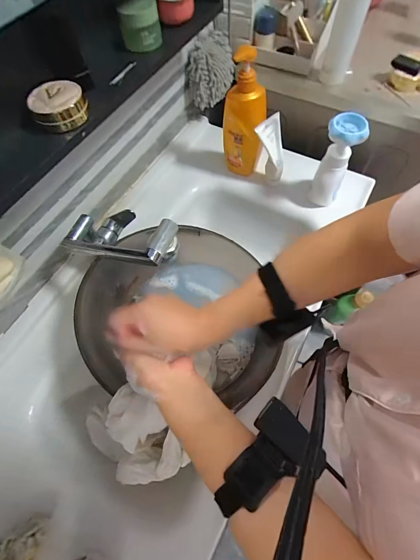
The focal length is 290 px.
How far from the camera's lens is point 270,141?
63.3 cm

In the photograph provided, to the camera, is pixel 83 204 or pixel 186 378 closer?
pixel 186 378

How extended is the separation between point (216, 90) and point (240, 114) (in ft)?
0.595

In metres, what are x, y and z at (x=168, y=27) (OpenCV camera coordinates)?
(-0.069, -0.427, 0.489)

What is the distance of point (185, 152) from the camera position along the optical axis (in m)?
0.760

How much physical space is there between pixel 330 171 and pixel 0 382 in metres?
0.785

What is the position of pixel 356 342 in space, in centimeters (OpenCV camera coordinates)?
(15.4, 6.6, 30.5)

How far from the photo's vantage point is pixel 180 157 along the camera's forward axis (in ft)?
2.471

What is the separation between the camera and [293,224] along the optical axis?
699 mm

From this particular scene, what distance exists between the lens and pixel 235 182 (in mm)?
720

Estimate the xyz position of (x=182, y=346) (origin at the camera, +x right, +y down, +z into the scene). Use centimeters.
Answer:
(-3.2, 7.8, 34.2)

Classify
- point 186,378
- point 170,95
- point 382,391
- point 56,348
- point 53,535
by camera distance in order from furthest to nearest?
point 170,95 → point 56,348 → point 53,535 → point 186,378 → point 382,391

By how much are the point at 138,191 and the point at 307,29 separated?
1.768 feet

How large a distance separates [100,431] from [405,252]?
55.6 centimetres

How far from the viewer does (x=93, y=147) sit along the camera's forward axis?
540 mm

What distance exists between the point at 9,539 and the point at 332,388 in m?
0.488

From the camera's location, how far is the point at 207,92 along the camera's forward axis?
69.1 cm

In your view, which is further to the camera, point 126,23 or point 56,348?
point 56,348

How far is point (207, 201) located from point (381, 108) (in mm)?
444

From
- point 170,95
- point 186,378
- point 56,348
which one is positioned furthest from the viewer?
point 170,95

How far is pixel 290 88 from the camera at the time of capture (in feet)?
2.311

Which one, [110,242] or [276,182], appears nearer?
[110,242]

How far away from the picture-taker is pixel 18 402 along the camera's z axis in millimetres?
565
